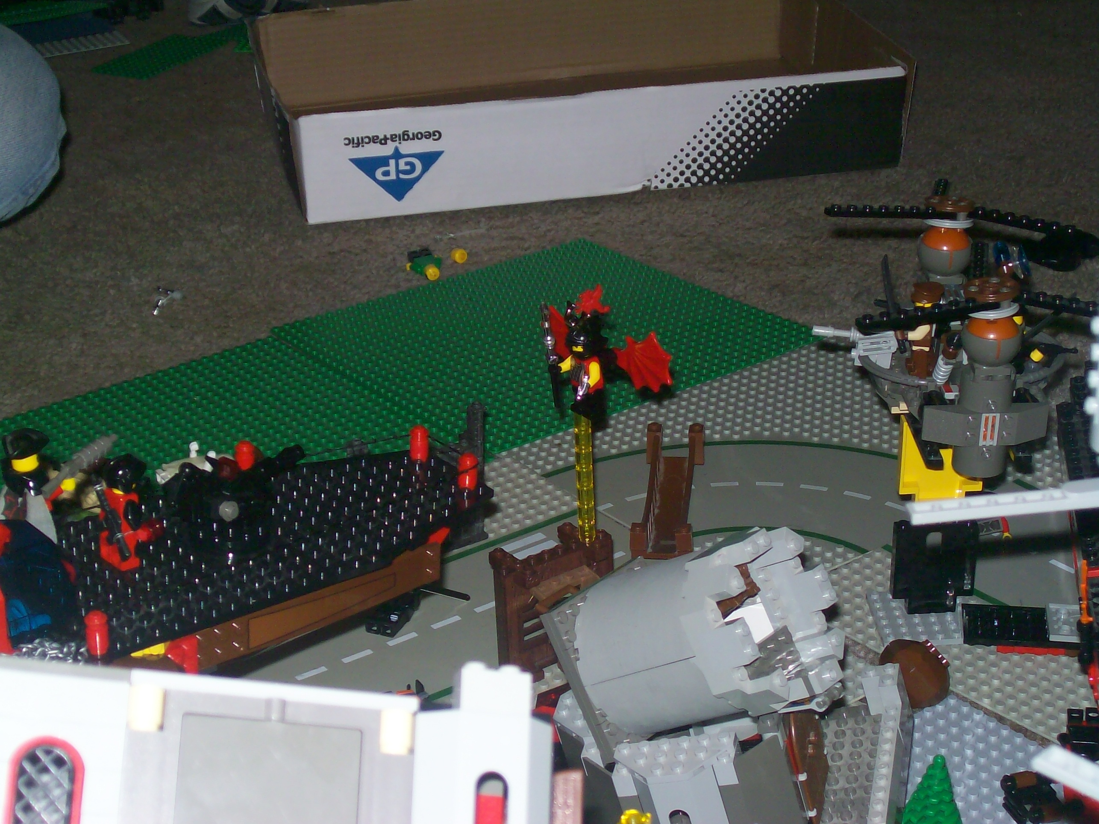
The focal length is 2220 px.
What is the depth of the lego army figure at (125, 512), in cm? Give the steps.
Edge pixels: (126, 453), (132, 569)
Actual span ≈ 4.4 cm
Span in the image = sqrt((132 - 126)^2 + (569 - 453)^2) = 116 px
Distance from the camera = focal length * actual span / span in the image = 2220 * 4.4 / 116 = 84.2 cm
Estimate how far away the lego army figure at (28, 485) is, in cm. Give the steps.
Edge pixels: (35, 429), (43, 533)
Actual span ≈ 4.0 cm
Span in the image = sqrt((43 - 35)^2 + (533 - 429)^2) = 104 px
Distance from the camera = focal length * actual span / span in the image = 2220 * 4.0 / 104 = 85.4 cm
